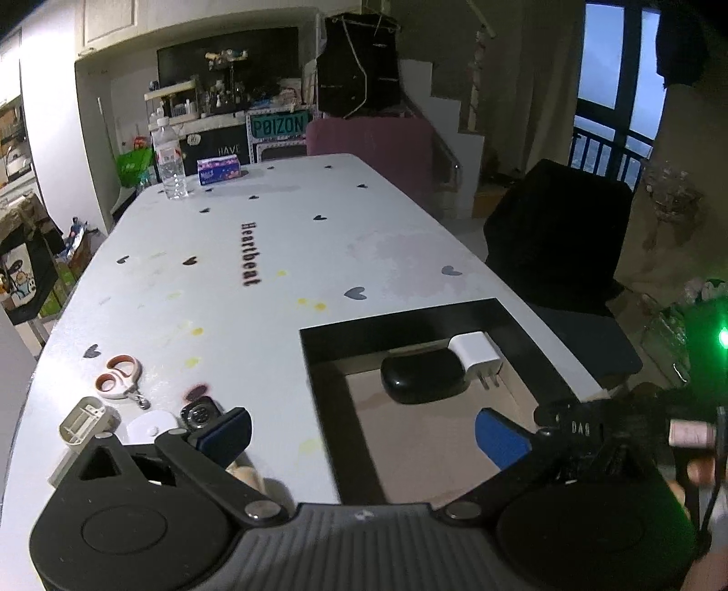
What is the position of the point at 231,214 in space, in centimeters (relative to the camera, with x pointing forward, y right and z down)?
(63.3, -27.6, -24.0)

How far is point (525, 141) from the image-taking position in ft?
7.49

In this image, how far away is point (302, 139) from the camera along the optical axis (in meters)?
1.73

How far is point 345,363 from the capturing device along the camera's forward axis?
1.047 feet

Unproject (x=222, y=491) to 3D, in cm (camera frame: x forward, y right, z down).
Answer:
(6.4, -3.1, 3.6)

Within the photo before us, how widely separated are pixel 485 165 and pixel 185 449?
293.4cm

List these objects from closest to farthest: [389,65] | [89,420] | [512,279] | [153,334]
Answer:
1. [89,420]
2. [153,334]
3. [512,279]
4. [389,65]

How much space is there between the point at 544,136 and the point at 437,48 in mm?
1085

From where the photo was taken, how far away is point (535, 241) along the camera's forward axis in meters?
0.90

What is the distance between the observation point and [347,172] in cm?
85.0

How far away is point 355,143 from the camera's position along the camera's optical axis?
1.62 m

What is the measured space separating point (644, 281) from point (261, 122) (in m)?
2.52

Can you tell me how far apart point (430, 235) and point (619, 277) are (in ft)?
6.39

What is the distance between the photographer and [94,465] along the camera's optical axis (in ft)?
0.22

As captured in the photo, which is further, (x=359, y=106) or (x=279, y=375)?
(x=359, y=106)

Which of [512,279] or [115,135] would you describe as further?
[115,135]

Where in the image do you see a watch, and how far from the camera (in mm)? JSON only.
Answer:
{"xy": [200, 413], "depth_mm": 278}

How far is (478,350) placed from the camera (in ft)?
1.06
